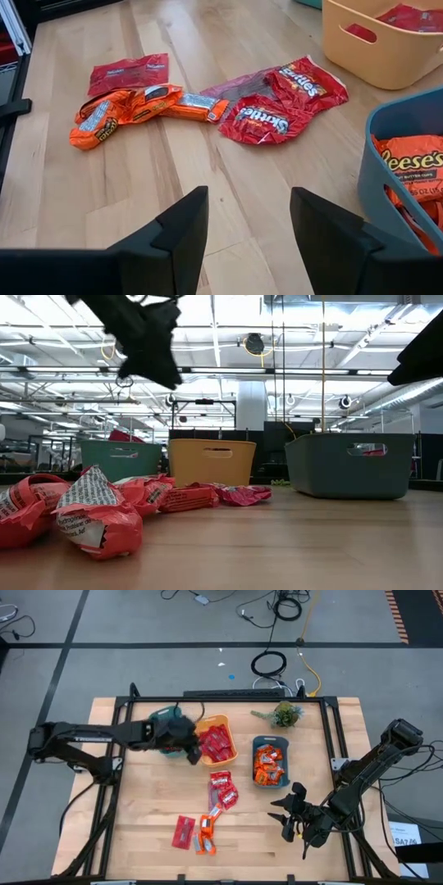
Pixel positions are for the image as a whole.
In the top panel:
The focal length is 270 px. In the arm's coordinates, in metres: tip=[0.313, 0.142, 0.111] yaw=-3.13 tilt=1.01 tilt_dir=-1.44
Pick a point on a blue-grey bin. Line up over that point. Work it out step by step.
Blue-grey bin: pixel (434, 177)
Spot straight below the gripper: (269, 266)
Gap right in the image ≈ 0.120 m
Gap up in the image ≈ 0.045 m
Image right, in the arm's axes = (cos(yaw), sin(yaw)) = (cos(-3.13), sin(-3.13)) = (-1.000, -0.012)
Image up, in the arm's axes = (-sin(yaw), cos(yaw)) = (0.012, -1.000)
Move = gap right · image right + gap up · image up = 0.120 · (-1.000, -0.012) + 0.045 · (0.012, -1.000) = (-0.119, -0.046) m
New position = tip + move = (0.313, 0.142) + (-0.119, -0.046) = (0.194, 0.096) m
Distance to move = √((-0.119)² + (-0.046)²) = 0.128 m
Lined up before the move (within 0.02 m)? 0.128 ≥ 0.02, so no
